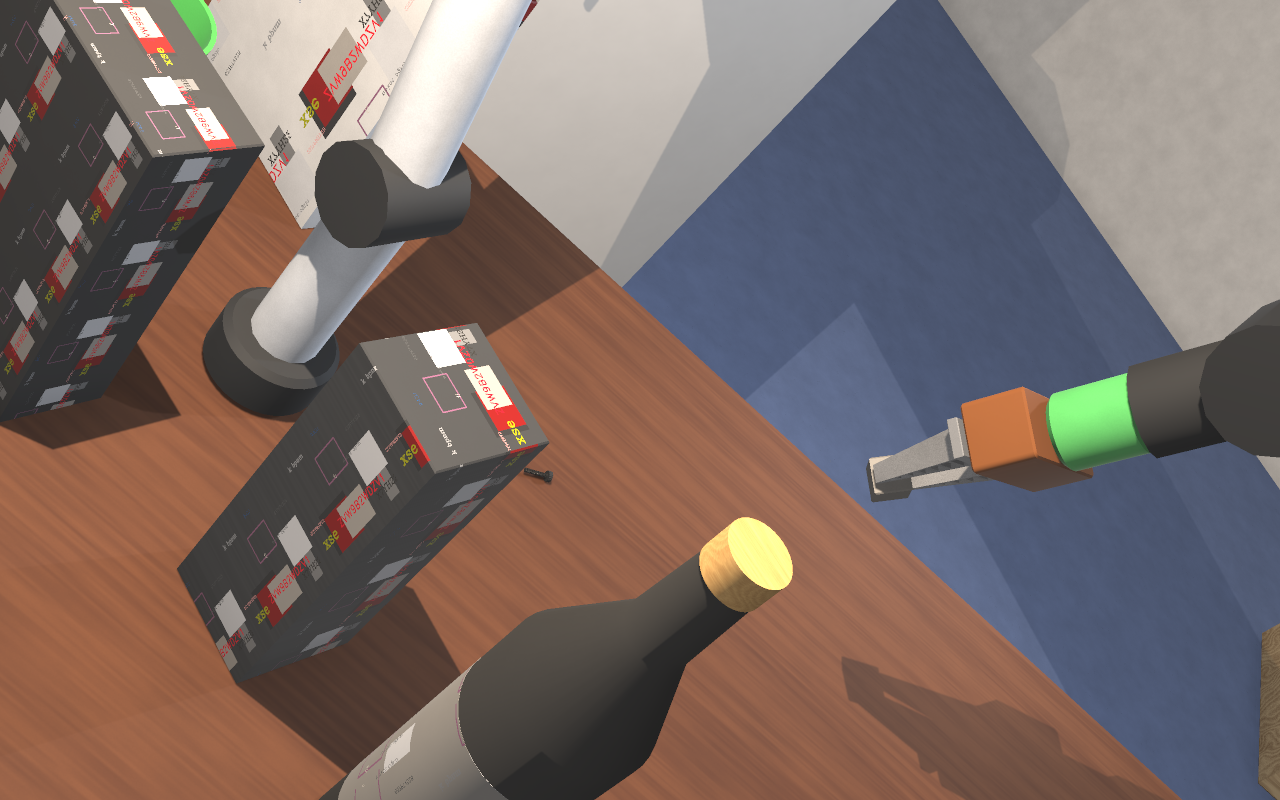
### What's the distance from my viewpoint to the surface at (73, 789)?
0.652 metres

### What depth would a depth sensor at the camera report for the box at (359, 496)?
0.644 metres

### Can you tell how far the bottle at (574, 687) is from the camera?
0.571 metres

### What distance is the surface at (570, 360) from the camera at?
1.027 metres

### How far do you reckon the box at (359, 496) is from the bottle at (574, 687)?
0.139 metres

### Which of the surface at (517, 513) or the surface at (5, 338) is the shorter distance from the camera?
The surface at (5, 338)

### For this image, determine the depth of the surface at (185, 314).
0.845 metres

